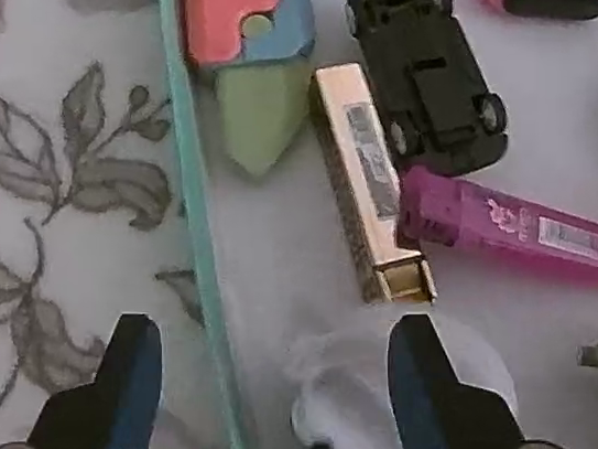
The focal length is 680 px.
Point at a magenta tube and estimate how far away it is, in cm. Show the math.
Position in the image: (510, 227)
Edges: (501, 267), (522, 198)
Span in pixels = √((522 − 501)² + (267 − 198)²) = 72 px
Physical span ≈ 2.1 cm
Distance = focal length × physical span / span in pixels = 680 × 2.1 / 72 = 19.8 cm
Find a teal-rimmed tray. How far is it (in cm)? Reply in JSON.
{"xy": [187, 109], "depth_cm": 20.2}
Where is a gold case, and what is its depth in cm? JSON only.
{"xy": [369, 200], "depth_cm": 19.3}
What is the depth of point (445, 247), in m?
0.209
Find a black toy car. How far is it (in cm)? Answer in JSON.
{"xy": [427, 67], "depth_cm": 20.6}
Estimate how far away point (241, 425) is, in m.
0.173
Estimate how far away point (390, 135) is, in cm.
20.2
